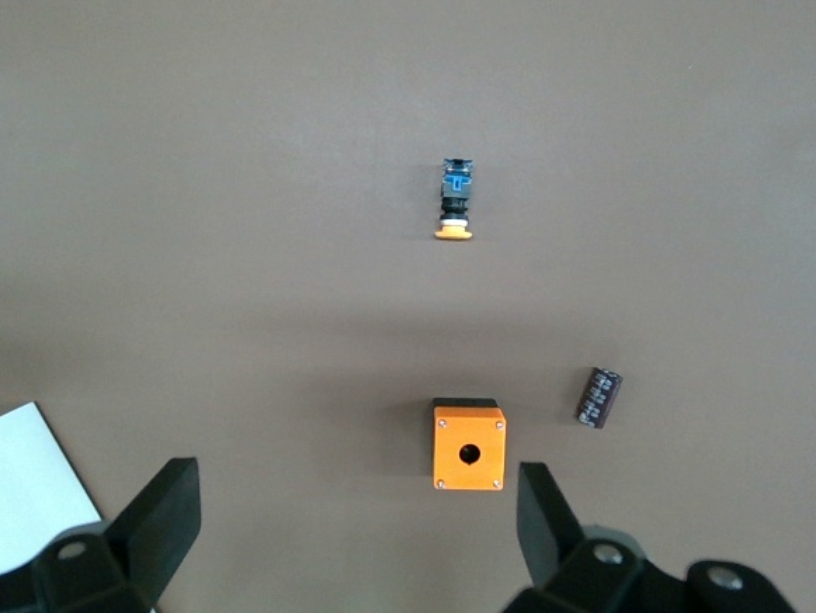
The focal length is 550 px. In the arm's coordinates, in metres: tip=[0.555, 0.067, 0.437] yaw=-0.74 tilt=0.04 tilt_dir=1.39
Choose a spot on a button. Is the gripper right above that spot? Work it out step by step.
Button: pixel (457, 207)
Where the gripper would land: (395, 299)
Offset right in the picture ≈ 0.066 m
Offset up in the picture ≈ 0.098 m
Picture right, in the arm's axes = (cos(yaw), sin(yaw)) = (cos(-0.74), sin(-0.74)) = (0.738, -0.674)
Picture up, in the arm's axes = (-sin(yaw), cos(yaw)) = (0.674, 0.738)
Move = offset right × picture right + offset up × picture up = 0.066 × (0.738, -0.674) + 0.098 × (0.674, 0.738) = (0.115, 0.028) m
New position = tip + move = (0.555, 0.067) + (0.115, 0.028) = (0.670, 0.095) m
Length of the move = √(0.115² + 0.028²) = 0.118 m
Lined up (within 0.02 m)? 0.118 ≥ 0.02, so no
